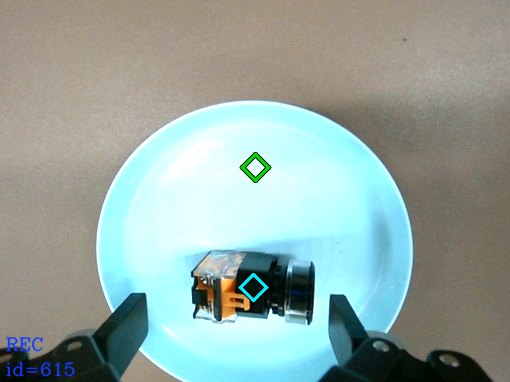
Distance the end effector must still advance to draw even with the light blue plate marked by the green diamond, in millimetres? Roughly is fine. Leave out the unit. 29
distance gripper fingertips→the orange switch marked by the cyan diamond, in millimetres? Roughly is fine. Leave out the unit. 15
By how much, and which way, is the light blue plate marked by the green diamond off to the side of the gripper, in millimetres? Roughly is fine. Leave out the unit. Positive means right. 9
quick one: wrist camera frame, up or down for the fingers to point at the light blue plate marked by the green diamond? up
